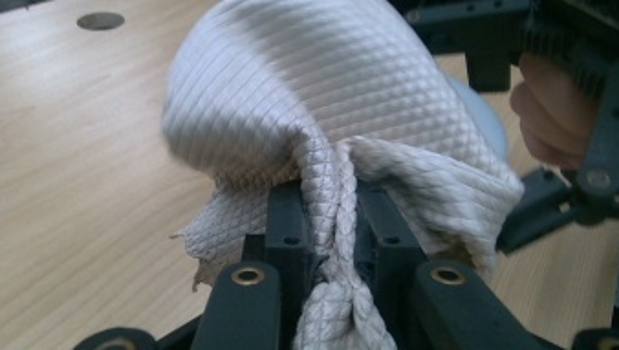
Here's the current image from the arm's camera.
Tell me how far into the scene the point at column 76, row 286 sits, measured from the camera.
About 20.3 cm

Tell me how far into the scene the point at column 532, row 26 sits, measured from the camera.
About 15.7 cm

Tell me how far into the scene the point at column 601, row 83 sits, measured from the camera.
About 13.8 cm

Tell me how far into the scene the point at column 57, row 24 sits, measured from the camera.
About 41.3 cm

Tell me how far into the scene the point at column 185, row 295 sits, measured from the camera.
About 20.9 cm

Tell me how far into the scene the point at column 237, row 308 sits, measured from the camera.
About 6.0 cm

